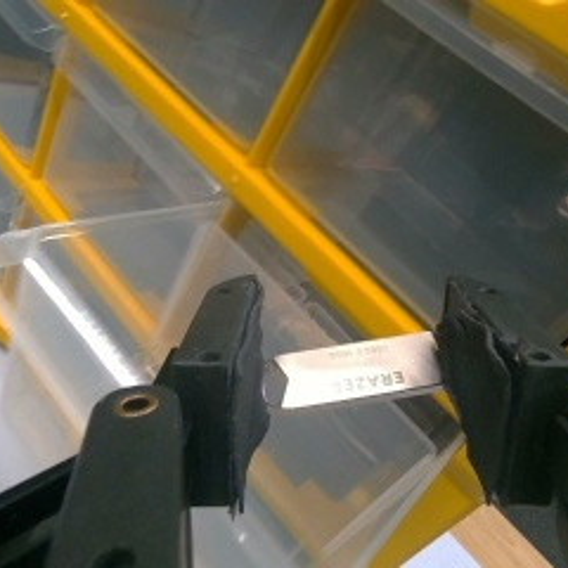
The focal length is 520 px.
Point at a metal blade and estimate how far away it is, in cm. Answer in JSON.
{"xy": [370, 370], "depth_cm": 9.1}
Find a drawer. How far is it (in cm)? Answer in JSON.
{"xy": [474, 166], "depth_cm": 14.7}
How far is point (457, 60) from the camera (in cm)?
14.3
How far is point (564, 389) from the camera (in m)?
0.072
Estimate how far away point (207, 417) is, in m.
0.073
